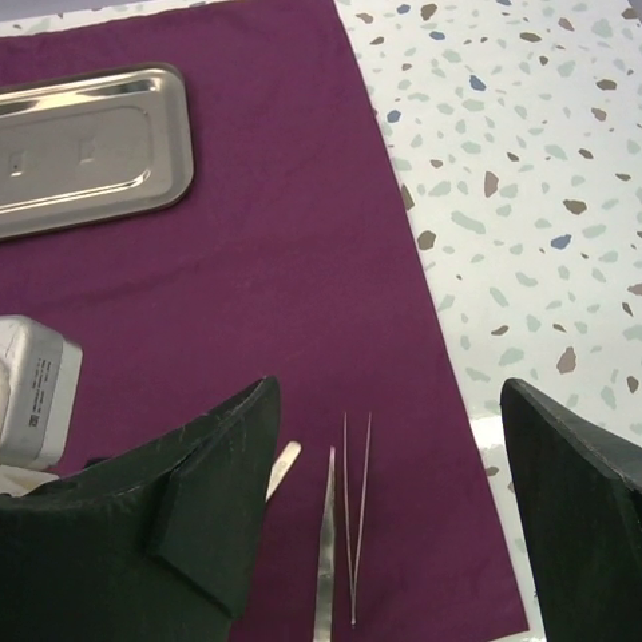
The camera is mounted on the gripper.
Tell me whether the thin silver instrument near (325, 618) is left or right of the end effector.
left
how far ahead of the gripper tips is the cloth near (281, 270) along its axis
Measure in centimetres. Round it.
approximately 22 cm
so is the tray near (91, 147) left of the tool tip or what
yep
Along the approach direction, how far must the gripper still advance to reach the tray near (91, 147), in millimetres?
approximately 332 mm
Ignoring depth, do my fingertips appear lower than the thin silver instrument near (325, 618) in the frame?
nope
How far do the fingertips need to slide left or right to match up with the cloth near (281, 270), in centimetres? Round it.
9 cm to the left
